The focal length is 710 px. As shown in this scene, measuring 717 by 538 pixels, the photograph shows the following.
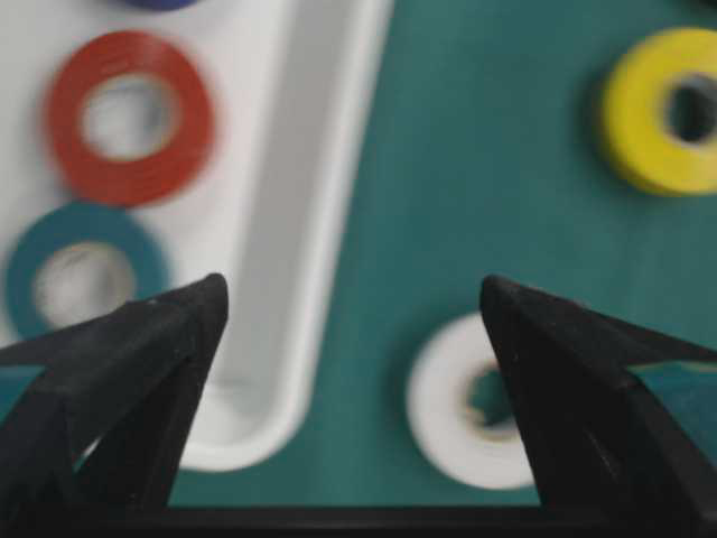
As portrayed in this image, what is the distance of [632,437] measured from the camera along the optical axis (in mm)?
98

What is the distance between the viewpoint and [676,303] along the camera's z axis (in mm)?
340

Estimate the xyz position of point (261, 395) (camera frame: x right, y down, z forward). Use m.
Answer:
(-0.040, 0.055, 0.314)

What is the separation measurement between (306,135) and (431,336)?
11.1 cm

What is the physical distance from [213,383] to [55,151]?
0.12m

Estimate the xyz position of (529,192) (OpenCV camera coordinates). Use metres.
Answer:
(0.083, -0.037, 0.339)

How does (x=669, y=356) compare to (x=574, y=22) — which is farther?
(x=574, y=22)

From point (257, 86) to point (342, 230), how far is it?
78 mm

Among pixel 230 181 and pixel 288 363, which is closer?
pixel 288 363

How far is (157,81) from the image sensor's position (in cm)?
30.9

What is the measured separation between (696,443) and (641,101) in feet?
0.87

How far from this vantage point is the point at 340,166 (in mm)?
296

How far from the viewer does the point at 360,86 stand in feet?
0.98

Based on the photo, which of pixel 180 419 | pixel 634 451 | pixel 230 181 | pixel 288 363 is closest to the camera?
pixel 634 451

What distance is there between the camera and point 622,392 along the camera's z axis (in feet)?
0.33

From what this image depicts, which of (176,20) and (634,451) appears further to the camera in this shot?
(176,20)

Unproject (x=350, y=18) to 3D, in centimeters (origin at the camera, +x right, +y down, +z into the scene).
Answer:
(-0.2, -10.9, 31.0)

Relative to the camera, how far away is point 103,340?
114mm

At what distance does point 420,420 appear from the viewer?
0.32 metres

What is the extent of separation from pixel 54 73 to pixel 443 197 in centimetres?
19.0

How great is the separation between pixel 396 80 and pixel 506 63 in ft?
0.17

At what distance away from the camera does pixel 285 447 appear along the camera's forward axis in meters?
0.33

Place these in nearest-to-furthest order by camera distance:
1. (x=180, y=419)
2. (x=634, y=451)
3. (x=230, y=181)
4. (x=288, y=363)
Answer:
(x=634, y=451)
(x=180, y=419)
(x=288, y=363)
(x=230, y=181)
